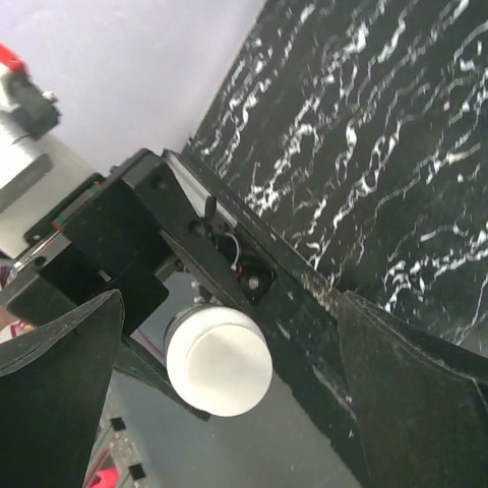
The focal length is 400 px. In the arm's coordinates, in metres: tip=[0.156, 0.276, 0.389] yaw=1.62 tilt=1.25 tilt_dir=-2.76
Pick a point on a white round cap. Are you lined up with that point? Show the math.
White round cap: at (219, 361)
Going straight down, the gripper lands at: (484, 331)
Offset right in the picture: about -0.024 m
Offset up in the picture: about -0.023 m
Picture right, in the arm's axes = (cos(yaw), sin(yaw)) = (cos(1.62), sin(1.62)) = (-0.049, 0.999)
Picture up, in the arm's axes = (-sin(yaw), cos(yaw)) = (-0.999, -0.049)
Move = offset right * picture right + offset up * picture up = -0.024 * (-0.049, 0.999) + (-0.023) * (-0.999, -0.049) = (0.024, -0.023) m
Goal = tip + move = (0.156, 0.276) + (0.024, -0.023) = (0.180, 0.253) m
Length of the move = sqrt(0.024^2 + (-0.023)^2) = 0.033 m
Lined up (within 0.02 m)? 0.033 >= 0.02, so no
